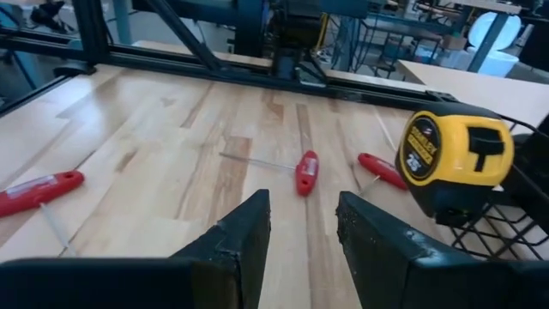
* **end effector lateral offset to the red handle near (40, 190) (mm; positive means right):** -226
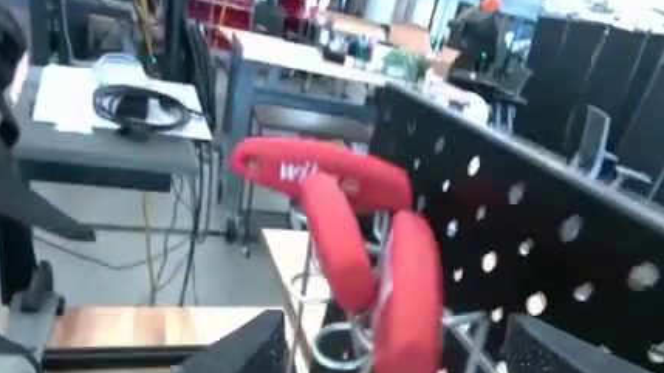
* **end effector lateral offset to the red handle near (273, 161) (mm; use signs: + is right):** -40
